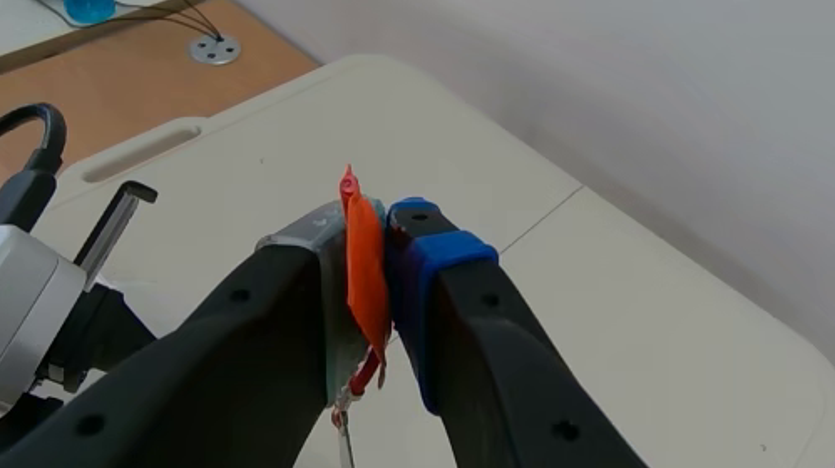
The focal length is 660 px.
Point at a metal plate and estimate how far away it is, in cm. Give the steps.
Location: (206, 50)
Edges: (189, 50), (240, 50)
Size in pixels = 240 - 189 = 51 px
Actual size ≈ 7.3 cm
Distance from the camera = focal length × actual size / size in pixels = 660 × 7.3 / 51 = 94.5 cm
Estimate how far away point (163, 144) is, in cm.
56.4
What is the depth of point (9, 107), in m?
0.848
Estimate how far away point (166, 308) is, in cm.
45.5
